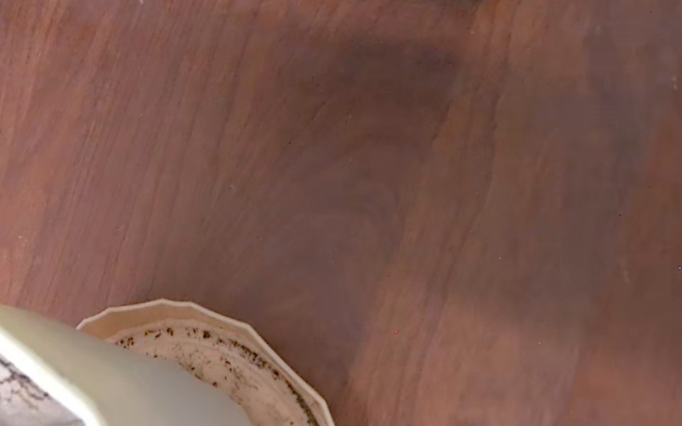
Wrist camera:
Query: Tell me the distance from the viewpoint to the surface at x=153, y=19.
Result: ~9.6 inches.
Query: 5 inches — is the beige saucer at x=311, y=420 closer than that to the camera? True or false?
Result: False.
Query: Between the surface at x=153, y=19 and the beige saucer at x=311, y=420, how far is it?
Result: ~6.6 inches.
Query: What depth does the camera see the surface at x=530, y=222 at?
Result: ~8.1 inches.
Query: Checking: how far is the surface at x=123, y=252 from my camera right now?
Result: ~8.8 inches.
